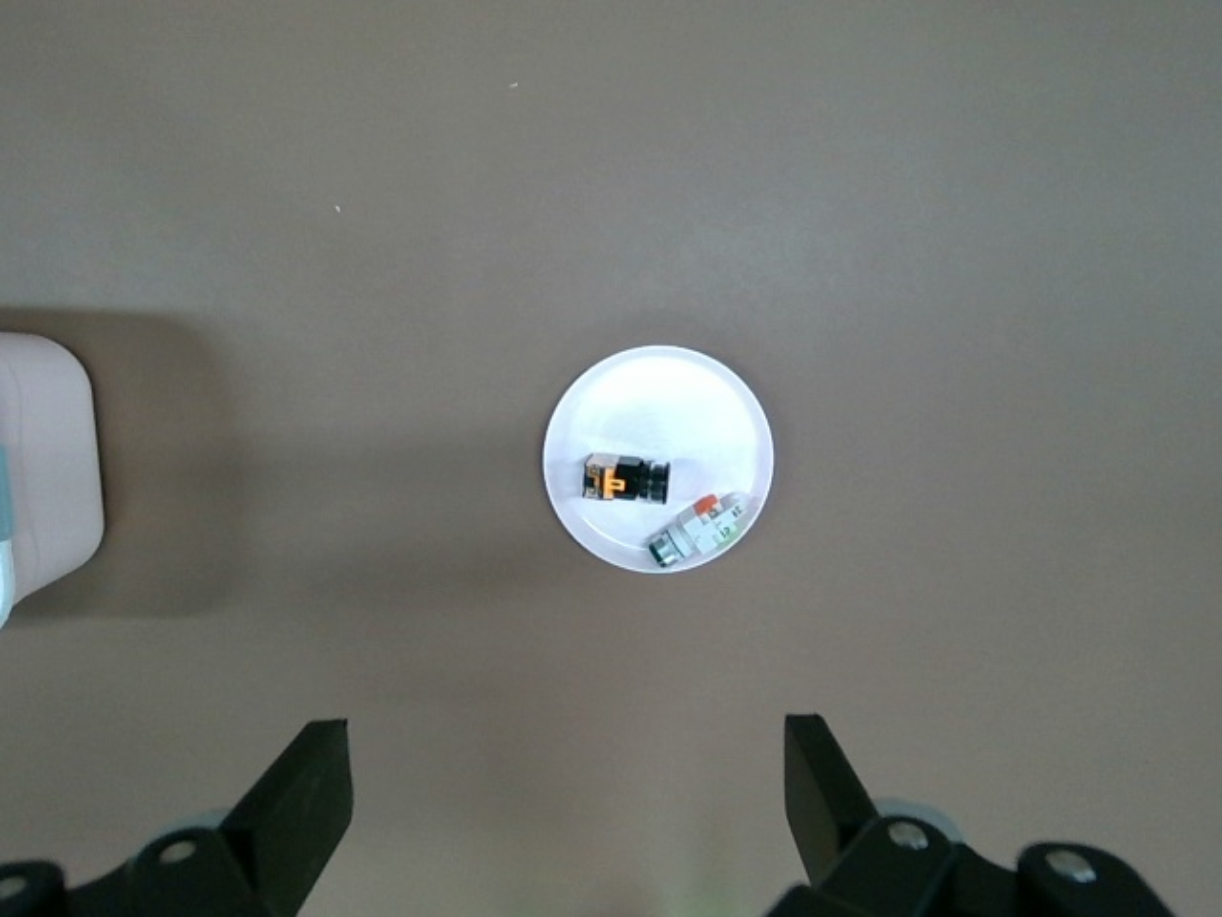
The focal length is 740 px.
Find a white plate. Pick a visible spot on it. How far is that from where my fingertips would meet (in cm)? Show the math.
Where the fingertips would meet: pixel (566, 730), depth ~ 16.4 cm
White plate: pixel (673, 405), depth ~ 59.9 cm
Ahead = object depth - fingertip depth = 59.9 - 16.4 = 43.5 cm
Right of the fingertips ~ 5.8 cm
Down from the fingertips ~ -10.5 cm
Total distance = sqrt(ahead**2 + right**2 + down**2) = sqrt(43.5**2 + 5.8**2 + (-10.5)**2) = 45.1 cm
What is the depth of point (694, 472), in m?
0.609
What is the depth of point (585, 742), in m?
0.651
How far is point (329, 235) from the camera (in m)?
0.581
